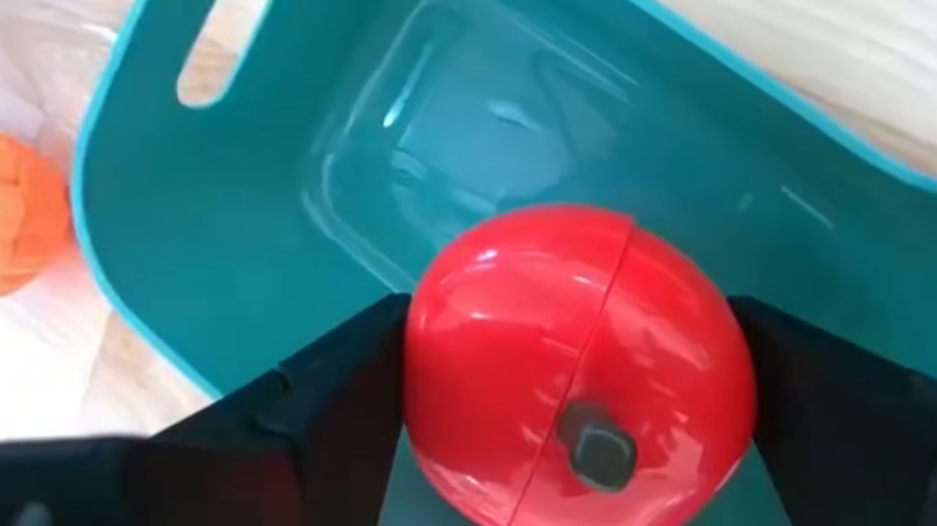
The lateral and vertical move bringing the gripper in line with the teal tupperware at x=469, y=83 is 24 millimeters to the left and 40 millimeters up.
Lining my fingers up with the red toy fruit at x=580, y=372 takes a sideways move of 3 millimeters to the left.
The teal tupperware at x=469, y=83 lies ahead of the gripper tips, along the gripper axis, by 49 millimeters.
